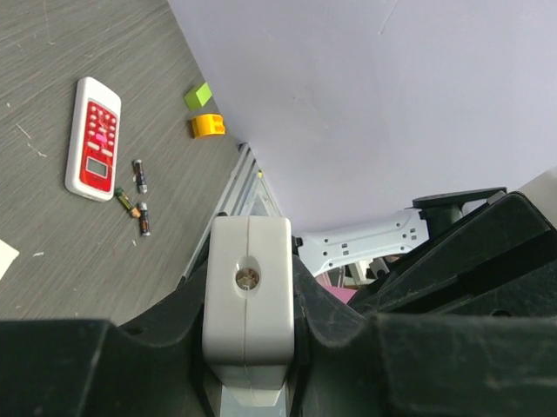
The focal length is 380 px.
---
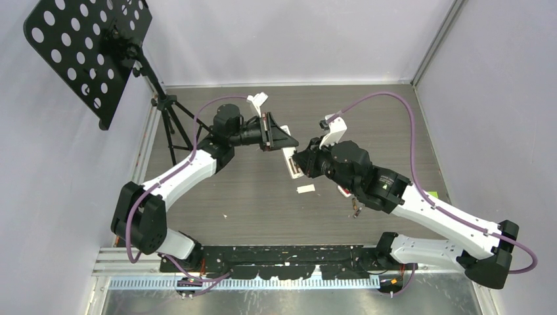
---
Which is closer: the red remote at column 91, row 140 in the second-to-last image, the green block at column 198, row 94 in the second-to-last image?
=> red remote
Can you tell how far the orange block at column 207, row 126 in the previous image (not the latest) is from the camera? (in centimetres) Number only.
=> 60.4
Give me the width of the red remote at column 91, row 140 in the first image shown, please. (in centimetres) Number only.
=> 5.4
